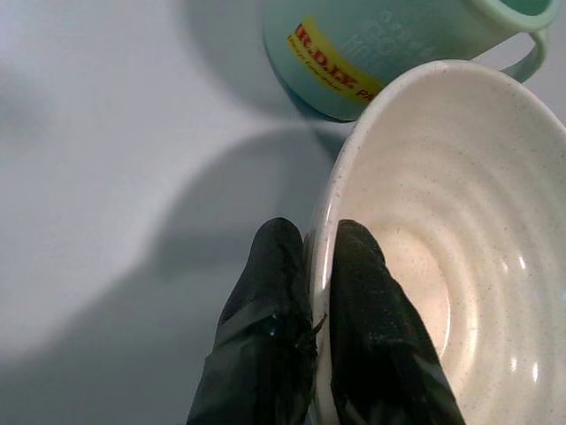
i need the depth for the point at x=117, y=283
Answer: About 105 mm.
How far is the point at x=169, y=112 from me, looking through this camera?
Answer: About 123 mm.
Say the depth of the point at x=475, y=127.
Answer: About 138 mm.
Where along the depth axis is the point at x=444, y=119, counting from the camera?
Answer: About 133 mm.
